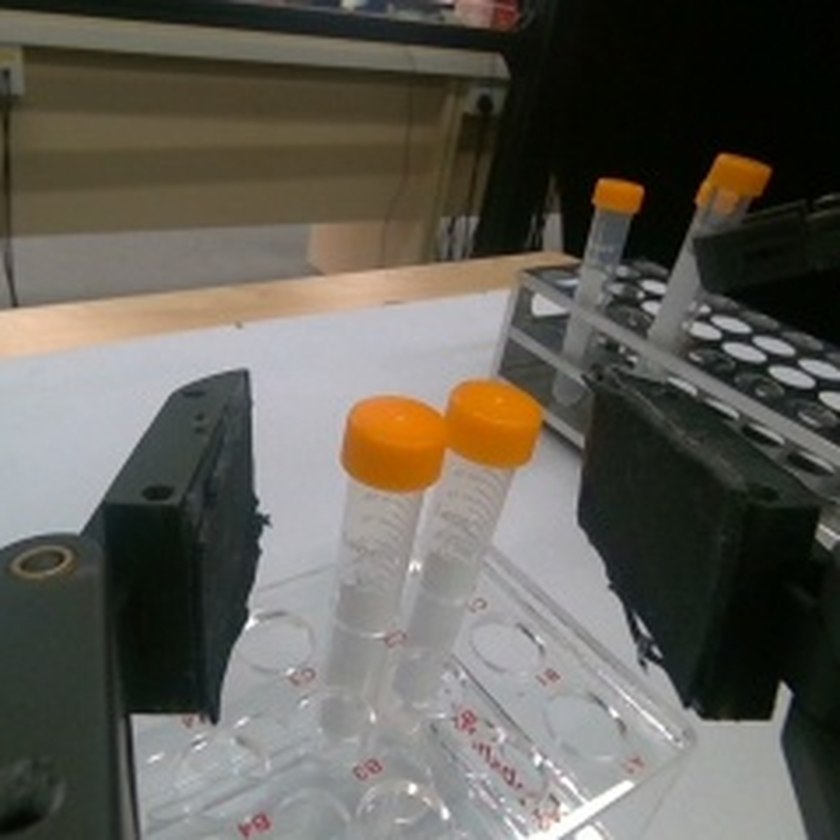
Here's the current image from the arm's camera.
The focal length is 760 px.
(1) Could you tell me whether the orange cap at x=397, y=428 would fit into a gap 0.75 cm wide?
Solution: No
